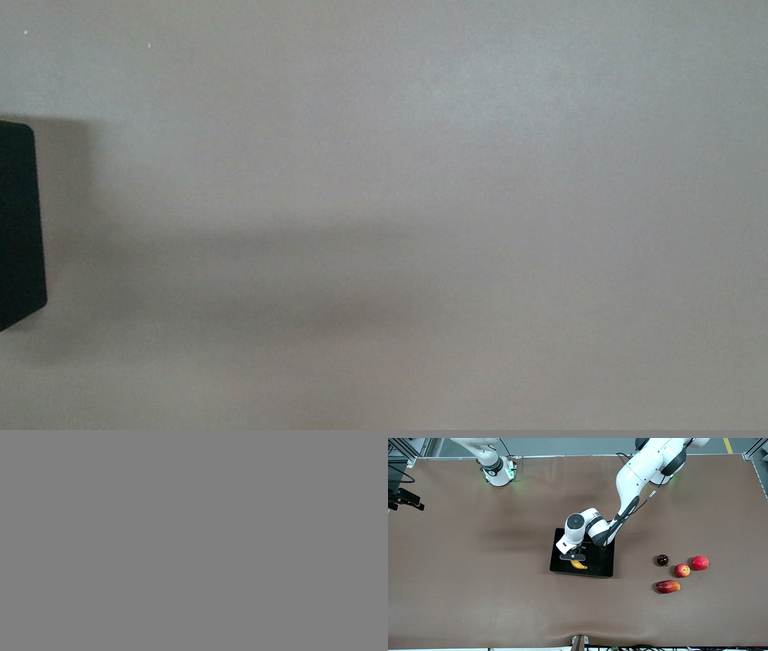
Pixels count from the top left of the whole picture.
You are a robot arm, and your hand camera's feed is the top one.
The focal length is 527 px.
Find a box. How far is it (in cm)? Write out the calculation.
Position in the image: (7, 229)
Edge pixels: (11, 122), (11, 325)
Size in pixels = 325 - 122 = 203 px
Real size ~ 22.1 cm
Depth = focal length * real size / size in pixels = 527 * 22.1 / 203 = 57.4 cm
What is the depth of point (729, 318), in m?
0.63
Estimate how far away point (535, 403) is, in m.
0.67
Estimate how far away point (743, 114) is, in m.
0.58
